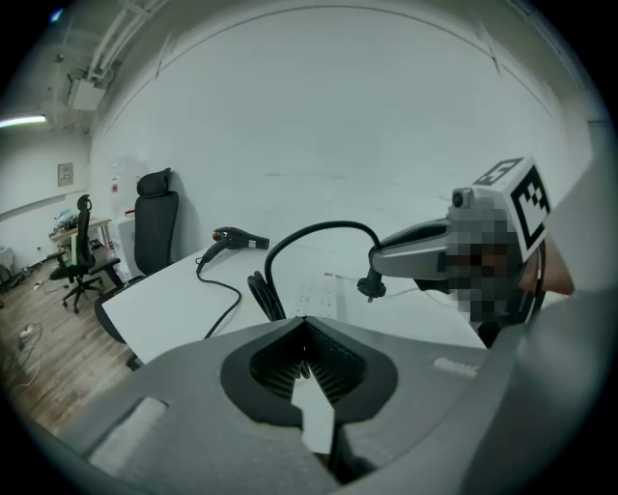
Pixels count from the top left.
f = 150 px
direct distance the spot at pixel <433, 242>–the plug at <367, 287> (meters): 0.083
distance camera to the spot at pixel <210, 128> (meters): 0.553
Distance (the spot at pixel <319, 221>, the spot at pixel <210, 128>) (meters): 0.763
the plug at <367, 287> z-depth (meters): 0.156
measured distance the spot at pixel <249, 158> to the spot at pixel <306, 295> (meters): 0.627
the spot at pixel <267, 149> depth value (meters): 0.549
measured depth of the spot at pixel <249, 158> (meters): 0.575
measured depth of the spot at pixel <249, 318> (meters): 0.264
